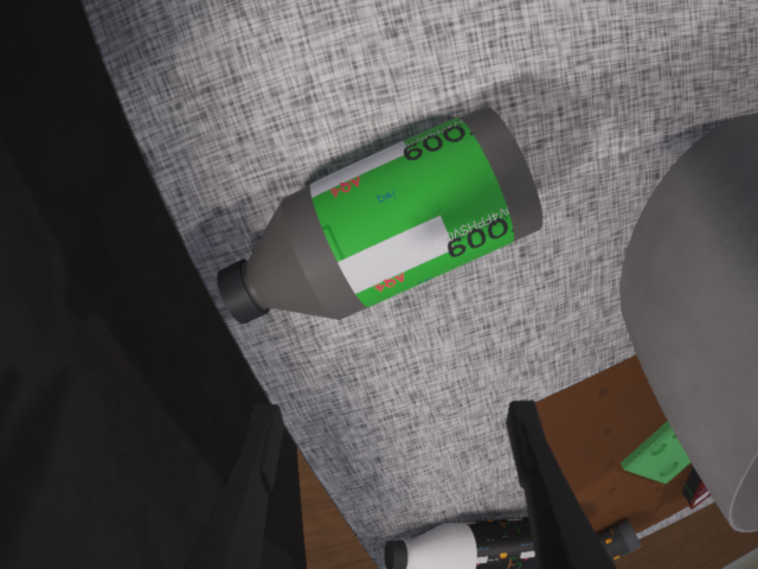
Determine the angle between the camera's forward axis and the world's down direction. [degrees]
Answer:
34
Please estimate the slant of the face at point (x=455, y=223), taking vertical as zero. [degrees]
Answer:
83
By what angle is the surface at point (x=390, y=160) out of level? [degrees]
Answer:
78
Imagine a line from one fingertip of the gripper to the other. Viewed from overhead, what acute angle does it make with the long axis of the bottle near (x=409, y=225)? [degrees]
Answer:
22
